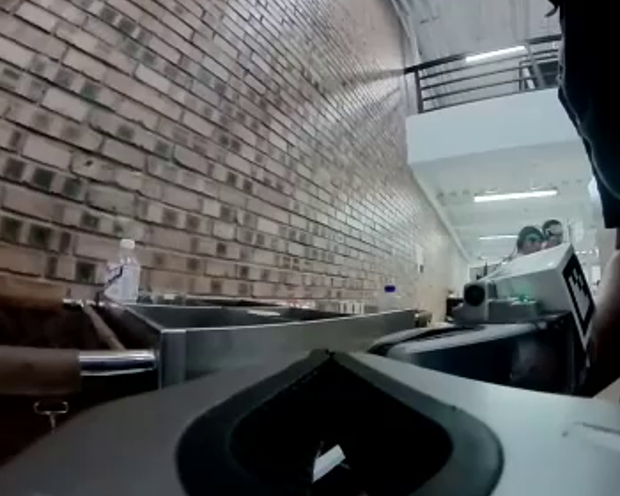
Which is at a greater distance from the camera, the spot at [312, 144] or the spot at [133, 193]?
spot at [312, 144]
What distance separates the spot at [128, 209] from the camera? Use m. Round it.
0.6
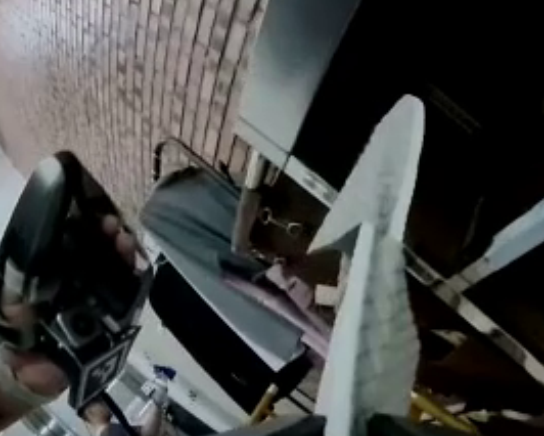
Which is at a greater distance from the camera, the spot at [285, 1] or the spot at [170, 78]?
spot at [170, 78]
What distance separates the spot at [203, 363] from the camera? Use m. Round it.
1.0
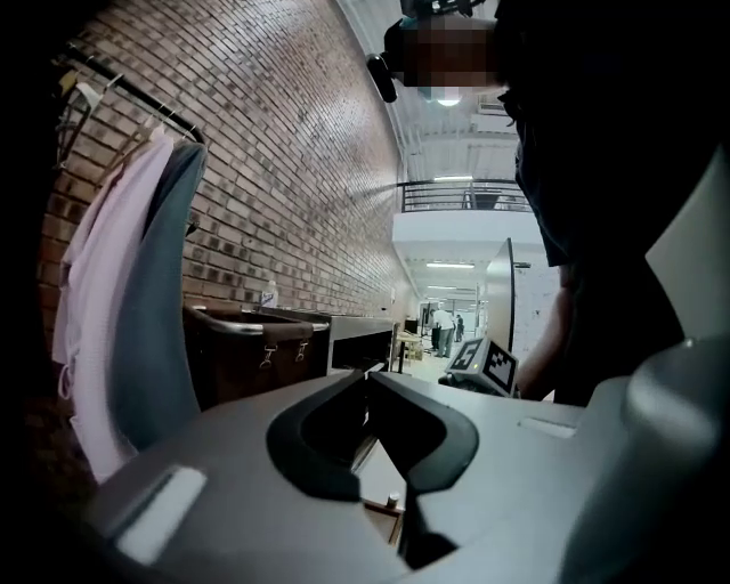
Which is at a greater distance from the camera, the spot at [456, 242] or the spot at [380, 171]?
spot at [456, 242]
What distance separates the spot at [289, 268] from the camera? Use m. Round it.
0.9
